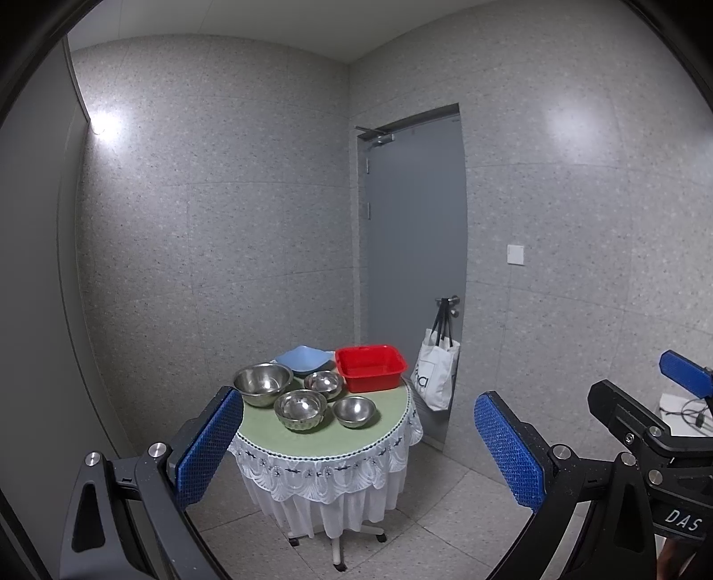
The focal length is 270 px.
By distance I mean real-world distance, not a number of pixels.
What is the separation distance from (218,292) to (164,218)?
56.3 centimetres

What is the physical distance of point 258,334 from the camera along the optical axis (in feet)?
5.785

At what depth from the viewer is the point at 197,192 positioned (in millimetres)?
1363

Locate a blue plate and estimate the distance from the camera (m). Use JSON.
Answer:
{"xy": [302, 358], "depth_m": 1.164}

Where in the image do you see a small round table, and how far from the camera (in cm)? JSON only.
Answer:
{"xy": [383, 428], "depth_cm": 74.9}

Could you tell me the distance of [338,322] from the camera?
2.218 metres

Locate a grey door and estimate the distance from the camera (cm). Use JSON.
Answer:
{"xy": [411, 268], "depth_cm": 185.2}

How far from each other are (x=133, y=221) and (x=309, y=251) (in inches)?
47.79

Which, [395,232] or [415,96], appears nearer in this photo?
[415,96]

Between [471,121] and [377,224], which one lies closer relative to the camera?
[471,121]

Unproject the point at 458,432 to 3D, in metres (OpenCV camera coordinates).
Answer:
(0.649, 0.851, 1.586)

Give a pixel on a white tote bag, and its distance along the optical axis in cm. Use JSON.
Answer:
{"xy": [434, 373], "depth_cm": 155.9}

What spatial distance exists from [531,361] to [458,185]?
1.024 meters

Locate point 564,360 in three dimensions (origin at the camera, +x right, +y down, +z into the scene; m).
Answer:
(0.959, 0.275, 1.023)

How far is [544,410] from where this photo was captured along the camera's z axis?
3.662 feet

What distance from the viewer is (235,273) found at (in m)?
1.613

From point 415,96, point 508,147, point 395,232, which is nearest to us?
point 508,147

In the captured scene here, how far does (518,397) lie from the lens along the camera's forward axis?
1.241m

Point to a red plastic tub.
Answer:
(370, 367)

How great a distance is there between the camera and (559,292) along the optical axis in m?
1.015

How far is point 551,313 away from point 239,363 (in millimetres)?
1813

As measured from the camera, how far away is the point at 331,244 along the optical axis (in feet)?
6.767
